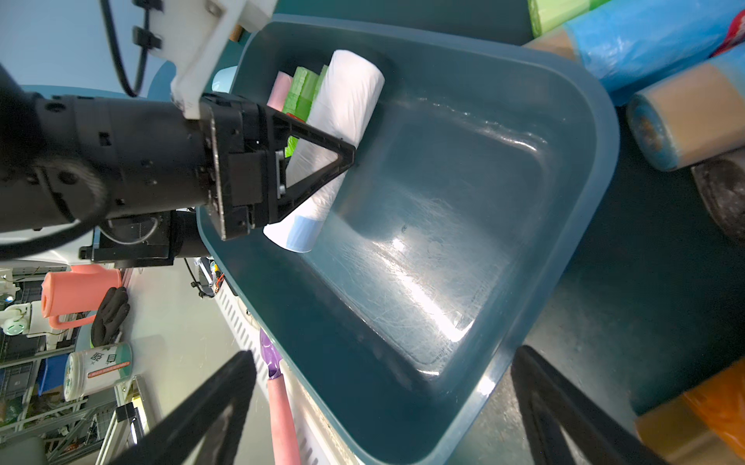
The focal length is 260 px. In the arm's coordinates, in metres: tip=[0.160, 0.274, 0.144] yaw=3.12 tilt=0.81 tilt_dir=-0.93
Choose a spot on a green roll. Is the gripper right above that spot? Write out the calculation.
Green roll: at (547, 20)
Where the gripper would land: (471, 314)
Error right in the picture ≈ 0.064 m
Error up in the picture ≈ 0.180 m
Picture right, in the arm's axes = (cos(yaw), sin(yaw)) = (cos(3.12), sin(3.12)) = (-1.000, 0.022)
Picture up, in the arm's axes = (-sin(yaw), cos(yaw)) = (-0.022, -1.000)
Move = error right * picture right + error up * picture up = 0.064 * (-1.000, 0.022) + 0.180 * (-0.022, -1.000) = (-0.068, -0.179) m
Target = tip + move = (0.160, 0.274) + (-0.068, -0.179) = (0.092, 0.095) m
Distance to move = sqrt((-0.068)^2 + (-0.179)^2) = 0.191 m
Lined up (within 0.02 m)? 0.191 >= 0.02, so no
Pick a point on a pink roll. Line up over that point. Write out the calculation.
Pink roll: at (283, 83)
Where the gripper would land: (471, 314)
Error right in the picture ≈ -0.188 m
Error up in the picture ≈ 0.230 m
Picture right, in the arm's axes = (cos(yaw), sin(yaw)) = (cos(3.12), sin(3.12)) = (-1.000, 0.022)
Picture up, in the arm's axes = (-sin(yaw), cos(yaw)) = (-0.022, -1.000)
Move = error right * picture right + error up * picture up = -0.188 * (-1.000, 0.022) + 0.230 * (-0.022, -1.000) = (0.183, -0.234) m
Target = tip + move = (0.160, 0.274) + (0.183, -0.234) = (0.343, 0.040) m
Distance to move = sqrt(0.183^2 + (-0.234)^2) = 0.297 m
Lined up before the move (within 0.02 m)? 0.297 >= 0.02, so no
